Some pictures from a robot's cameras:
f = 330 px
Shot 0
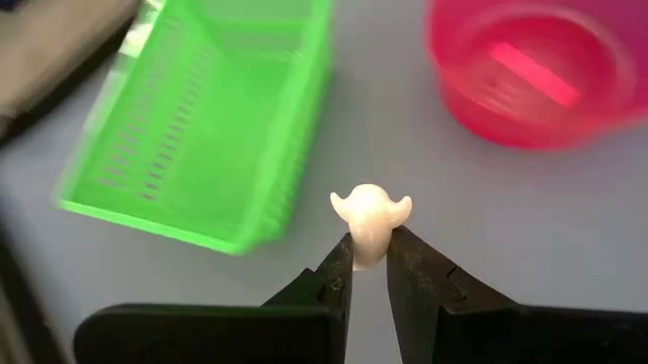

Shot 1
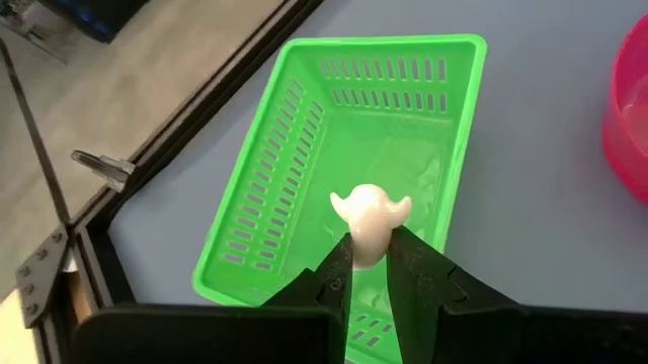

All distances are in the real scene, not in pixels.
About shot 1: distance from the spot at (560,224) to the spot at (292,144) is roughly 15.5 centimeters
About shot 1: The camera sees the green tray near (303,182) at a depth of 22.2 centimeters.
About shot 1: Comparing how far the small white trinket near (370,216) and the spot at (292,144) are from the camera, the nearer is the small white trinket near (370,216).
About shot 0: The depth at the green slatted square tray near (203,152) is 22.5 centimeters.
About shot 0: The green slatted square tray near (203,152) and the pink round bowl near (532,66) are 21.3 centimeters apart.
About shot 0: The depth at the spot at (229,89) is 23.7 centimeters.
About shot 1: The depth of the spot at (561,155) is 17.4 centimeters.
